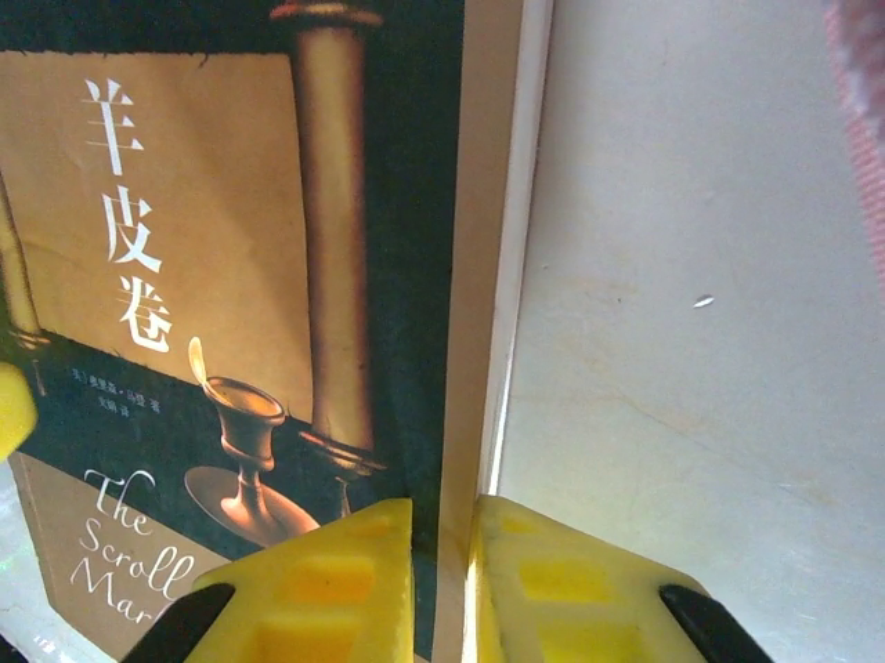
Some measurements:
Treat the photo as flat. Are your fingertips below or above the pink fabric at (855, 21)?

below

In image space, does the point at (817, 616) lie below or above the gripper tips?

below

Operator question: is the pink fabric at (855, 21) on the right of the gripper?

yes

